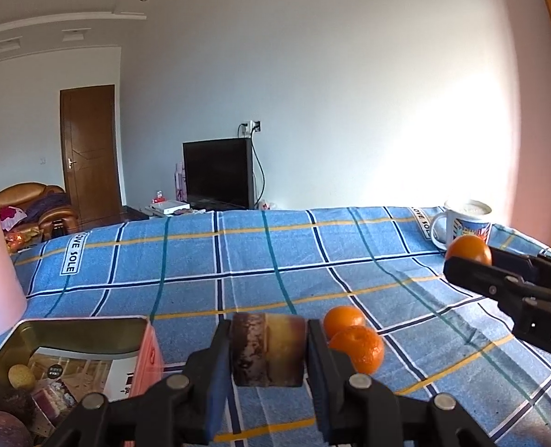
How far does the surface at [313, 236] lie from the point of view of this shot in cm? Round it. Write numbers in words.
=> Forty-four centimetres.
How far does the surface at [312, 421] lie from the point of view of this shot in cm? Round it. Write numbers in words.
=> Sixteen centimetres.
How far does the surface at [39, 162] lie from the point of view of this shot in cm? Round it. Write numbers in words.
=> Two hundred eighty-five centimetres.
